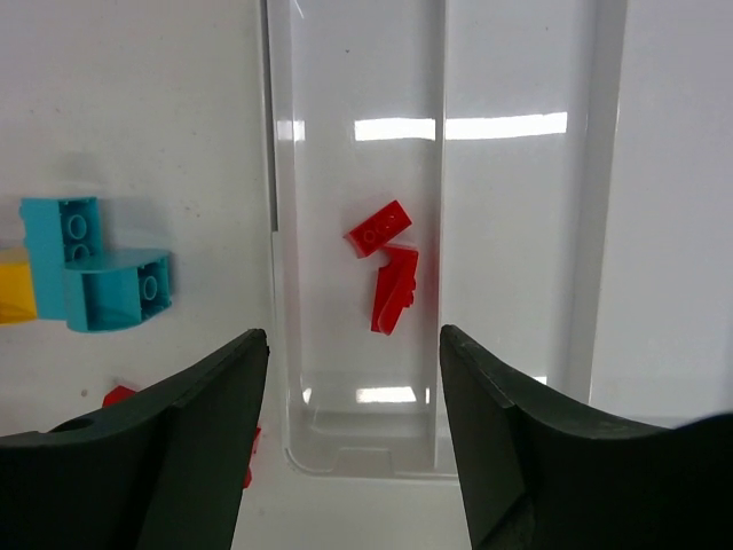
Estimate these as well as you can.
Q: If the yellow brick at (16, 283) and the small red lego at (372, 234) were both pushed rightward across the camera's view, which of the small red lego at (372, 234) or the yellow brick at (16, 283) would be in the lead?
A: the small red lego
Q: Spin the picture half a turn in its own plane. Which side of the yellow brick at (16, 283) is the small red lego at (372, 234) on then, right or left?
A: left
